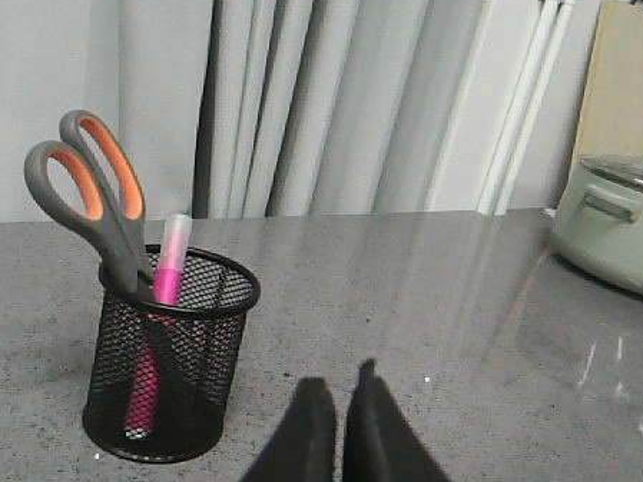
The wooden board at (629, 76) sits 118.9 cm from the camera.
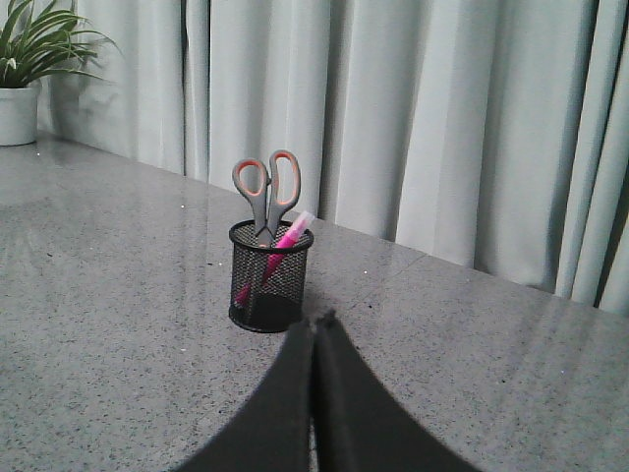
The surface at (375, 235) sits 80.4 cm from the camera.
